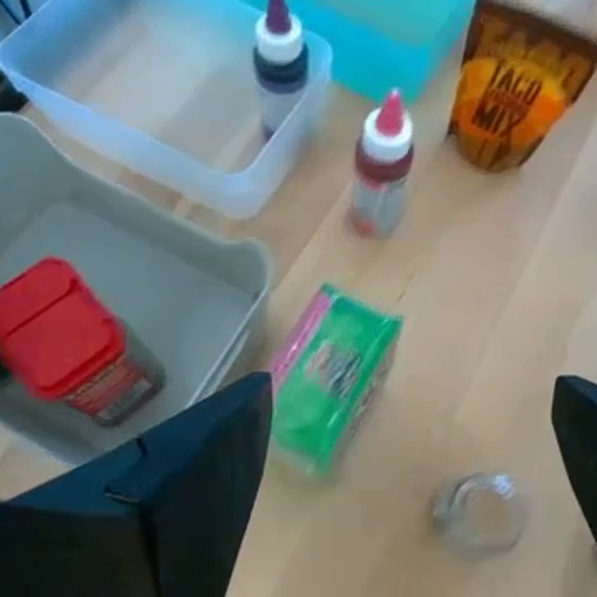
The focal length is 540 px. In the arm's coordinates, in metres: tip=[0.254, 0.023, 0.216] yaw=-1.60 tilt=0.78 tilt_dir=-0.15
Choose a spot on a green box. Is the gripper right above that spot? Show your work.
Green box: pixel (330, 373)
Spot straight below the gripper: (334, 495)
Error right in the image ≈ -0.011 m
Error up in the image ≈ 0.035 m
Image right, in the arm's axes = (cos(yaw), sin(yaw)) = (cos(-1.60), sin(-1.60)) = (-0.029, -1.000)
Image up, in the arm's axes = (-sin(yaw), cos(yaw)) = (1.000, -0.029)
Move = error right · image right + error up · image up = -0.011 · (-0.029, -1.000) + 0.035 · (1.000, -0.029) = (0.035, 0.010) m
New position = tip + move = (0.254, 0.023) + (0.035, 0.010) = (0.289, 0.033) m
Length of the move = √(0.035² + 0.010²) = 0.036 m
Lined up (within 0.02 m)? 0.036 ≥ 0.02, so no
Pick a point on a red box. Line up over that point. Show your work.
Red box: pixel (62, 337)
Spot straight below the gripper: (334, 495)
Error right in the image ≈ -0.136 m
Error up in the image ≈ 0.061 m
Image right, in the arm's axes = (cos(yaw), sin(yaw)) = (cos(-1.60), sin(-1.60)) = (-0.029, -1.000)
Image up, in the arm's axes = (-sin(yaw), cos(yaw)) = (1.000, -0.029)
Move = error right · image right + error up · image up = -0.136 · (-0.029, -1.000) + 0.061 · (1.000, -0.029) = (0.065, 0.134) m
New position = tip + move = (0.254, 0.023) + (0.065, 0.134) = (0.319, 0.157) m
Length of the move = √(0.065² + 0.134²) = 0.149 m
Lined up already (within 0.02 m)? 0.149 ≥ 0.02, so no
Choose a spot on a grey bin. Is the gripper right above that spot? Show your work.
Grey bin: pixel (141, 264)
Spot straight below the gripper: (334, 495)
Error right in the image ≈ -0.132 m
Error up in the image ≈ 0.143 m
Image right, in the arm's axes = (cos(yaw), sin(yaw)) = (cos(-1.60), sin(-1.60)) = (-0.029, -1.000)
Image up, in the arm's axes = (-sin(yaw), cos(yaw)) = (1.000, -0.029)
Move = error right · image right + error up · image up = -0.132 · (-0.029, -1.000) + 0.143 · (1.000, -0.029) = (0.147, 0.128) m
New position = tip + move = (0.254, 0.023) + (0.147, 0.128) = (0.401, 0.151) m
Length of the move = √(0.147² + 0.128²) = 0.195 m
Lined up (within 0.02 m)? 0.195 ≥ 0.02, so no
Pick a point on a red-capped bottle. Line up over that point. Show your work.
Red-capped bottle: pixel (382, 158)
Spot straight below the gripper: (334, 495)
Error right in the image ≈ 0.016 m
Error up in the image ≈ 0.172 m
Image right, in the arm's axes = (cos(yaw), sin(yaw)) = (cos(-1.60), sin(-1.60)) = (-0.029, -1.000)
Image up, in the arm's axes = (-sin(yaw), cos(yaw)) = (1.000, -0.029)
Move = error right · image right + error up · image up = 0.016 · (-0.029, -1.000) + 0.172 · (1.000, -0.029) = (0.172, -0.021) m
New position = tip + move = (0.254, 0.023) + (0.172, -0.021) = (0.426, 0.002) m
Length of the move = √(0.172² + (-0.021)²) = 0.173 m
Lined up already (within 0.02 m)? 0.173 ≥ 0.02, so no
